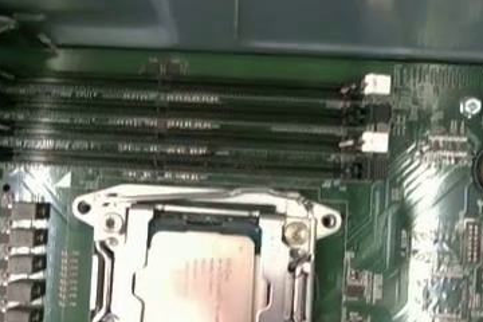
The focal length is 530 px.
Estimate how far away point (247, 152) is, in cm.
20.3
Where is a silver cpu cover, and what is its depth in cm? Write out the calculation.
Location: (204, 271)
Edge pixels: (92, 282), (311, 292)
Span in the image = √((311 − 92)² + (292 − 282)²) = 219 px
Physical span ≈ 8.2 cm
Distance from the camera = focal length × physical span ÷ span in the image = 530 × 8.2 ÷ 219 = 19.8 cm
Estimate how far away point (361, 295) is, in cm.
20.1
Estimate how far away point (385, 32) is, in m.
0.181
